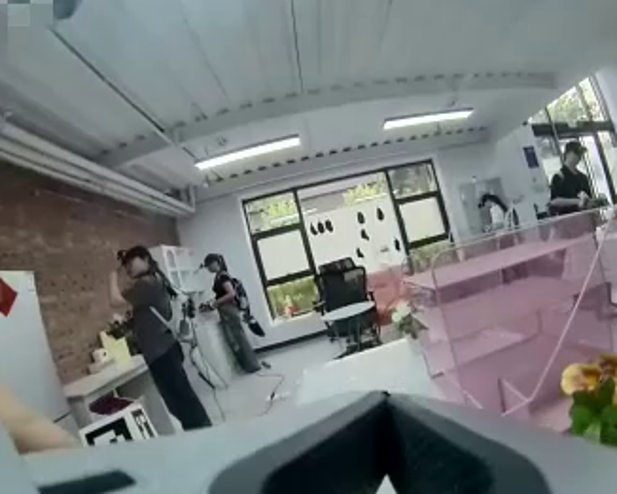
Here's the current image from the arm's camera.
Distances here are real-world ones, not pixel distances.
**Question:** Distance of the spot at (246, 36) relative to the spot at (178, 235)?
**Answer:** They're about 3621mm apart.

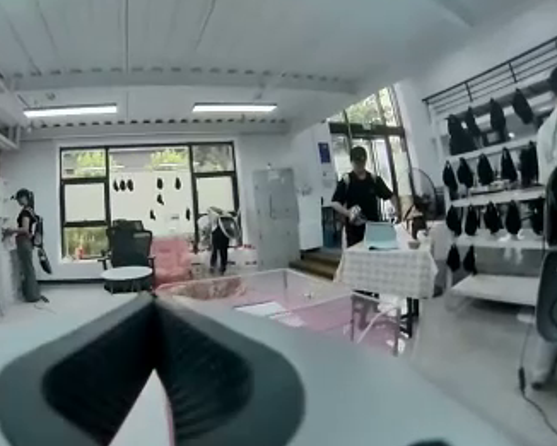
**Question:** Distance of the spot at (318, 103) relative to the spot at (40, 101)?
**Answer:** They're about 4455mm apart.

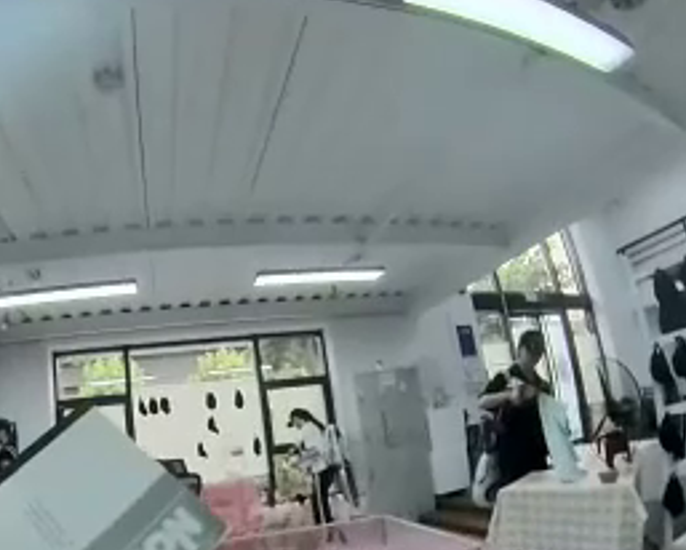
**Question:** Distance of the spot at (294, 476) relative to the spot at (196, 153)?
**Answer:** They're about 3518mm apart.

